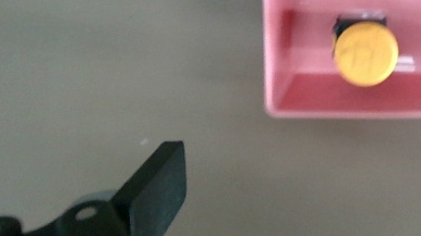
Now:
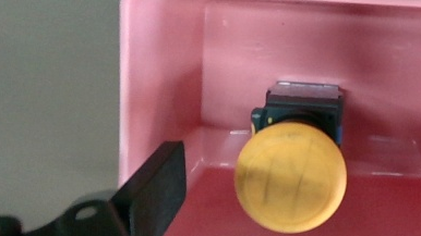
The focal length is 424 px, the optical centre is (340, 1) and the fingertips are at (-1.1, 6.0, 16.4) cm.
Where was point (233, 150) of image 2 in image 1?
[315, 59]
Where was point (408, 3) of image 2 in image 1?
out of view
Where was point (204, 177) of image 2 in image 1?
[298, 77]
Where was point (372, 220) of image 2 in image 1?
[409, 92]
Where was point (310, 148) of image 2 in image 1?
[377, 34]
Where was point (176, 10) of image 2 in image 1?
out of view
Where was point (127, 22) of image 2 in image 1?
out of view
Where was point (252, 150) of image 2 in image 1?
[344, 38]
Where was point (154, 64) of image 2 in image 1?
out of view
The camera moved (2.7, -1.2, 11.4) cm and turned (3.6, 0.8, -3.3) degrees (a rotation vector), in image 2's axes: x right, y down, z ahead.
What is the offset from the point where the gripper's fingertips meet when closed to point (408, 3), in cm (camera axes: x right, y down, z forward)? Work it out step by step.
In image 1: out of view, so can't triangulate
Depth by eye ~ 16.2 cm
Right of the camera = (x - centre x) * depth / focal length = (408 - 340) * 16.2 / 424 = 2.6 cm
Down from the camera = (y - centre y) * depth / focal length = (3 - 1) * 16.2 / 424 = 0.1 cm
Offset = (right, down, depth) - fingertips = (2.6, 0.1, 16.2) - (-1.1, 6.0, 16.4) = (3.7, -5.9, -0.2) cm
Between the fingers? no
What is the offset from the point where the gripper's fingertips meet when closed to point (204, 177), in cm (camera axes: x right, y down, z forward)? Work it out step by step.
In image 1: (298, 77)
Lens distortion: small
With the camera's turn undone = (298, 77) rotated by (-3.6, -0.8, 3.3) degrees = (286, 102)
Disparity in x = 286 - 204 = 82 px
Pixels from centre = 286 - 340 = -54 px
Depth = (focal length * move right - pixels from centre * move ahead) / disparity = (424 * 2.7 - (-54) * 11.4) / 82 = (1144.8 - (-615.6)) / 82 = 1760.4 / 82 = 21.5 cm
Right of the camera ~ -7.0 cm
Down from the camera ~ 9.1 cm
Offset = (right, down, depth) - fingertips = (-7.0, 9.1, 21.5) - (-1.1, 6.0, 16.4) = (-5.9, 3.1, 5.1) cm
Between the fingers? no
